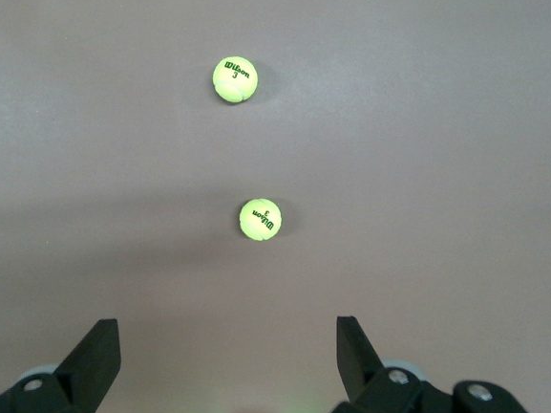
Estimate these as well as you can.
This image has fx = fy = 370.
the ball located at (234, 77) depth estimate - 54.9 centimetres
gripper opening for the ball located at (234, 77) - 6.7 centimetres
